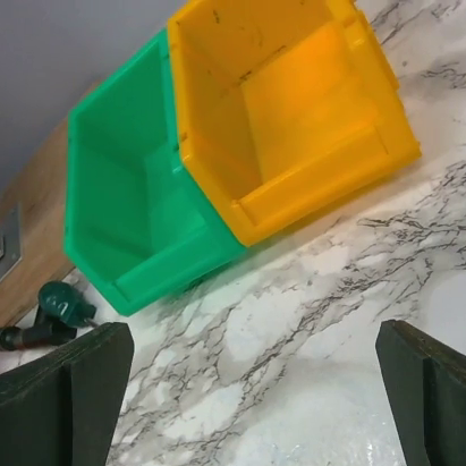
**Question:** If the image were rotated a full 360 degrees, which side would the green bin at x=145, y=233 be on, right or left?
a) right
b) left
**Answer:** b

**Question:** A crop window starts centred on the image; to bring it closer to the green bin at x=145, y=233, should it slide right or left?
a) right
b) left
**Answer:** b

